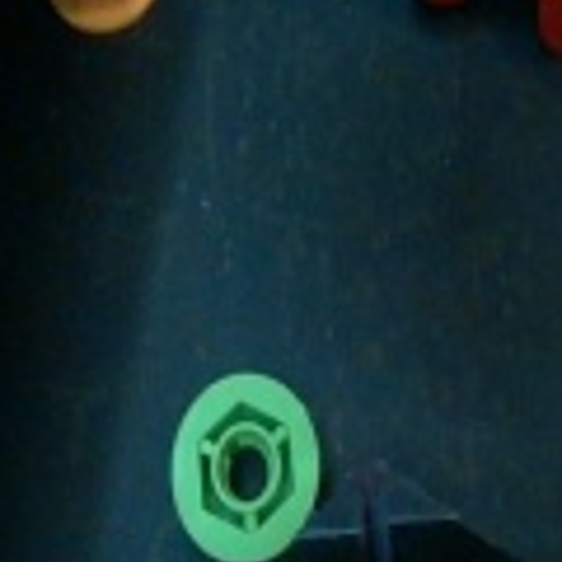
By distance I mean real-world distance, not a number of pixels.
The spot at pixel (x=203, y=292) and the spot at pixel (x=278, y=522) are 0.053 m apart.
From the viewpoint of this photo, the green nut at (x=241, y=470) is 0.182 m away.
Measured from the camera, the spot at pixel (x=278, y=522) is 0.170 m away.
